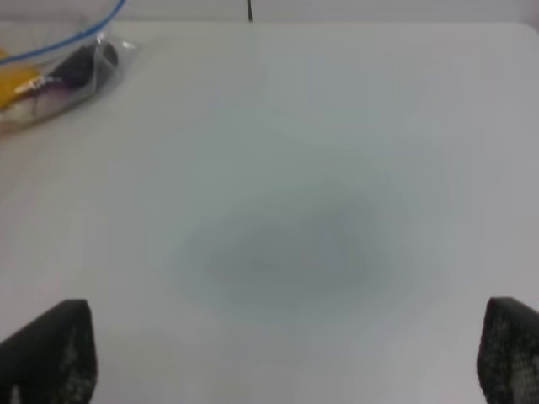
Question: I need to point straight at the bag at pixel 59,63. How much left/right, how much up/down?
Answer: 19.8 centimeters left, then 1.3 centimeters up

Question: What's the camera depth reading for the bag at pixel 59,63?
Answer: 47.9 centimeters

